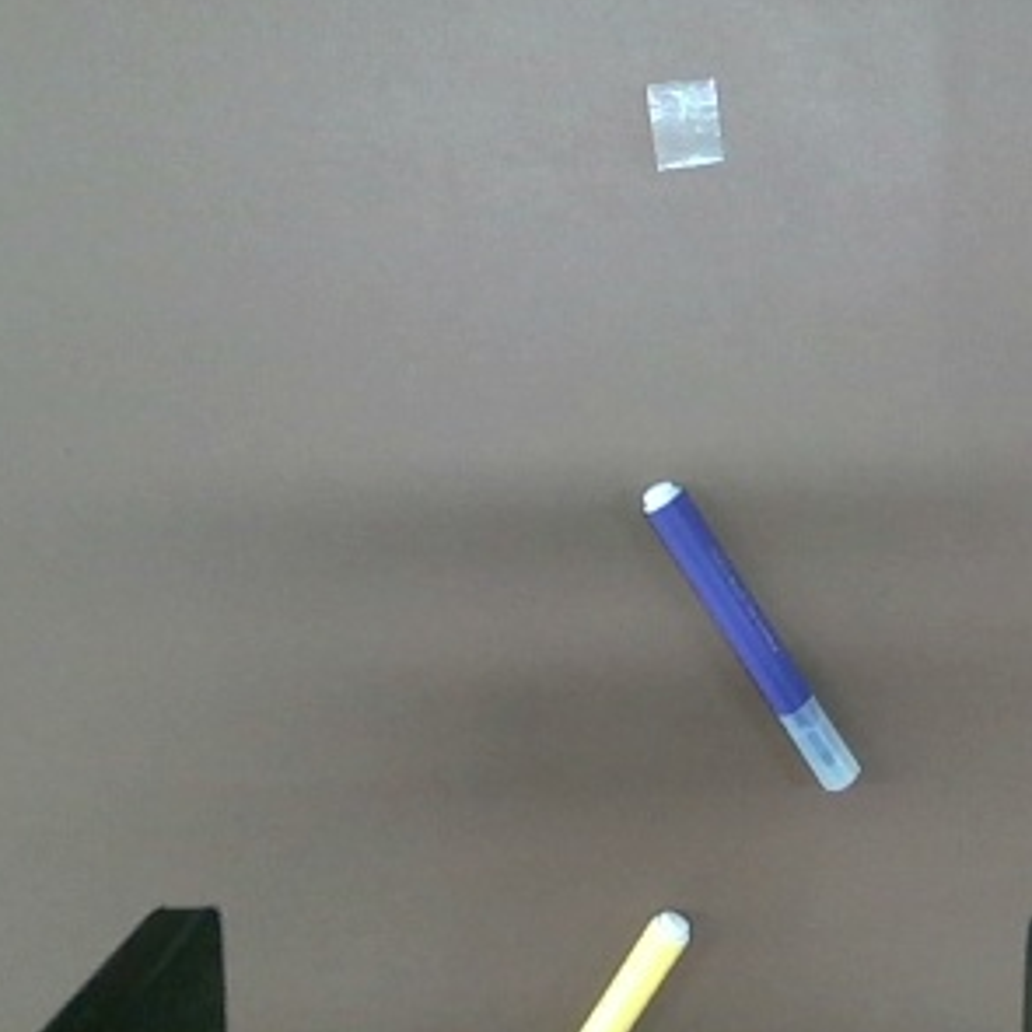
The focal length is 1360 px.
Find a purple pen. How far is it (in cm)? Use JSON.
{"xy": [669, 505], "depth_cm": 49.3}
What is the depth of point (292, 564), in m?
0.50
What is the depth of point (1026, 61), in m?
0.48
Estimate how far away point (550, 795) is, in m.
0.51
